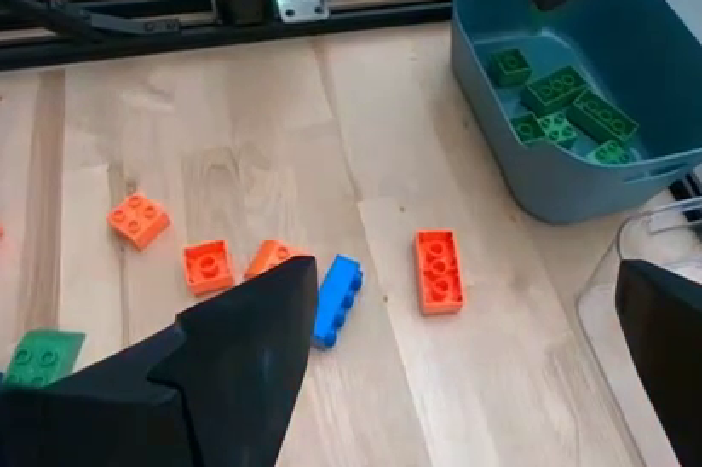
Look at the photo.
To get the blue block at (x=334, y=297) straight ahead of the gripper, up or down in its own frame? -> Down
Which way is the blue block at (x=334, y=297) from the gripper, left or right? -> Left
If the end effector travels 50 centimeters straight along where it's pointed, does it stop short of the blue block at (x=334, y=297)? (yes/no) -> No
